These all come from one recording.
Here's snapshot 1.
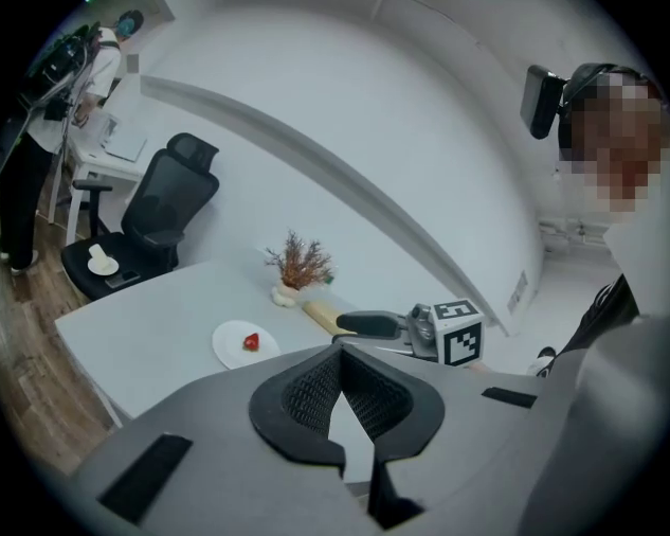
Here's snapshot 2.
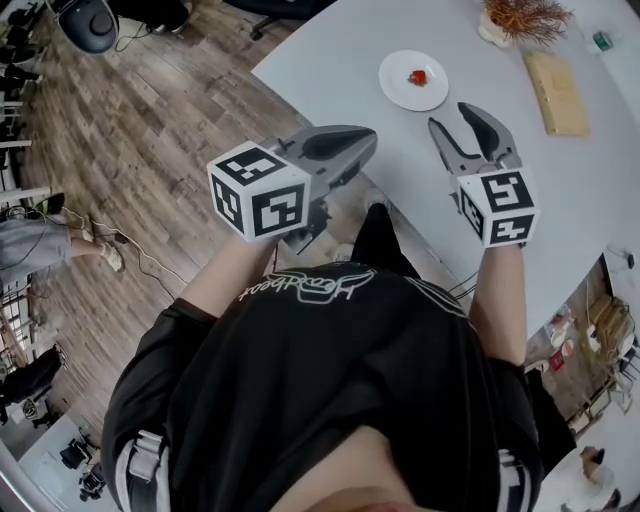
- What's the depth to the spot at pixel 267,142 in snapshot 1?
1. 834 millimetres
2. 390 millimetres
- 1. 834 millimetres
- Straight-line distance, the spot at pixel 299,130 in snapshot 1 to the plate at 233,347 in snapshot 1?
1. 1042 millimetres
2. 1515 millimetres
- 1. 1042 millimetres
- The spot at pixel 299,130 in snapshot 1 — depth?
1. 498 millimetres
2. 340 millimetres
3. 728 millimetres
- 3. 728 millimetres
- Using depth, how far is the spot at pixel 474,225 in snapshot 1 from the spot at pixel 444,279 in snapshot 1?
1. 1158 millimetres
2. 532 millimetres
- 2. 532 millimetres
